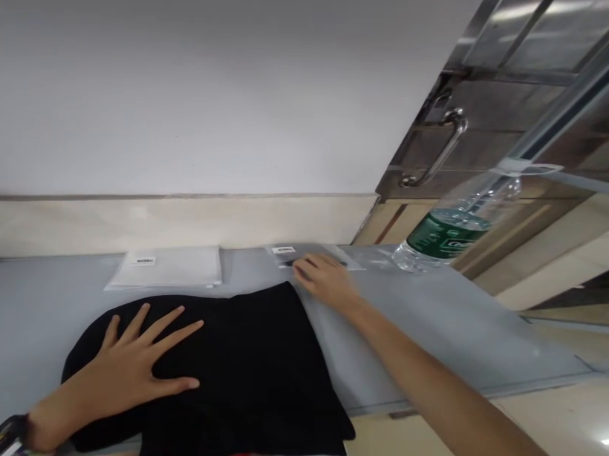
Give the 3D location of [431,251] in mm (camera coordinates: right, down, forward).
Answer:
(253, 67, 567)

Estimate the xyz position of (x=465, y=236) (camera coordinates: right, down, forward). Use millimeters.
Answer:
(292, 22, 530)

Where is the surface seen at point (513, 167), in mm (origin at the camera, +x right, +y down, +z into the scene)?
(312, -123, 459)

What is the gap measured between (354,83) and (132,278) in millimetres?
653

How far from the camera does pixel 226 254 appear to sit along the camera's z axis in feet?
1.77

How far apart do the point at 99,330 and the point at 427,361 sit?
1.538ft

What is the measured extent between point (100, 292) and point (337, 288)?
17.29 inches

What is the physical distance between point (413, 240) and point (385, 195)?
44.4cm

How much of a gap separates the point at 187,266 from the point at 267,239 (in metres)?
0.21

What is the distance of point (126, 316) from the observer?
32.1 cm

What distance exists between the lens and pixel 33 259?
398 mm

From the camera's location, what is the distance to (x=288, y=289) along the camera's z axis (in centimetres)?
44.9

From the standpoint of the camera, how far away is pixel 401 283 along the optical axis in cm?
57.1

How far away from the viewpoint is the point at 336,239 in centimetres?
65.2

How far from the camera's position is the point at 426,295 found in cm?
55.9

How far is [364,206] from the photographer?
57.6cm

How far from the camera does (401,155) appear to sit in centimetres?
74.5
